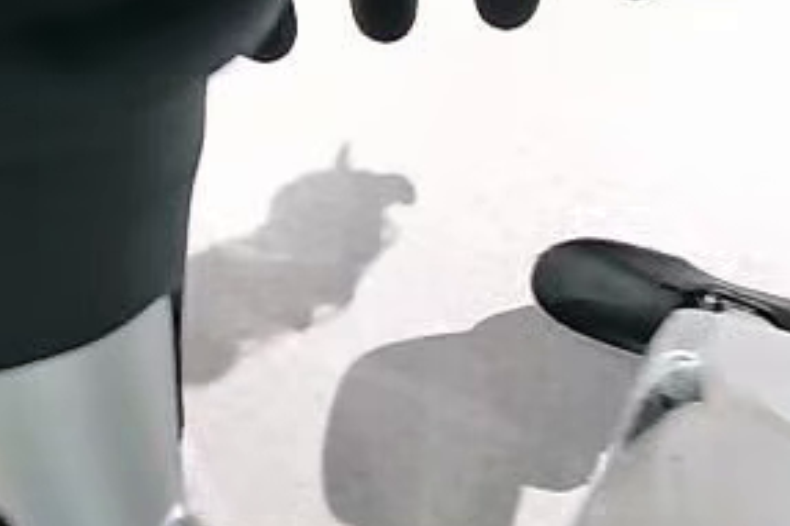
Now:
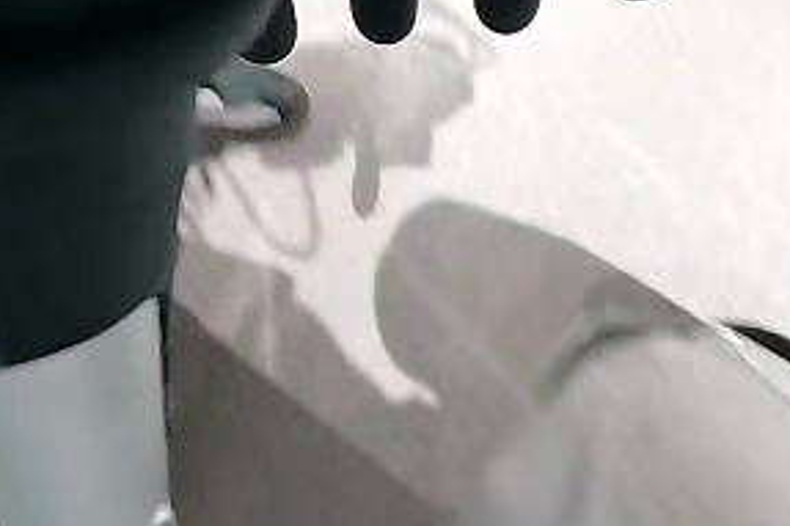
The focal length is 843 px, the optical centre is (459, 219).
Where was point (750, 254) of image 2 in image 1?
[567, 199]
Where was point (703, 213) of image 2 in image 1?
[519, 184]
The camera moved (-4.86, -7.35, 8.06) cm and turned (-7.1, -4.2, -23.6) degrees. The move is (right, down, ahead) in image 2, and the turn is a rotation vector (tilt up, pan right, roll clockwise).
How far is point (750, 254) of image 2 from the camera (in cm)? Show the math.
Same point in image 1: (567, 199)
Lens distortion: small
Corrected for the turn = (567, 199) rotated by (7.1, 4.2, 23.6) degrees = (650, 154)
Parallax in x = 650 - 750 = -100 px
Pixels from centre = 650 - 459 = 191 px
Depth = (focal length × move right - pixels from centre × move ahead) / parallax = (843 × (-4.86) - 191 × 8.06) / (-100) = (-4096.98 - 1539.46) / (-100) = -5636.44 / (-100) = 56.4 cm
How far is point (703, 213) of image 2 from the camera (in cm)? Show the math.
Same point in image 1: (519, 184)
Lens distortion: small
Corrected for the turn = (519, 184) rotated by (7.1, 4.2, 23.6) degrees = (612, 121)
Parallax in y = 121 - 213 = -92 px
Pixels from centre = 121 - 219 = -98 px
Depth = (focal length × move down - pixels from centre × move ahead) / parallax = (843 × (-7.35) - (-98) × 8.06) / (-92) = (-6196.05 - (-789.88)) / (-92) = -5406.17 / (-92) = 58.8 cm
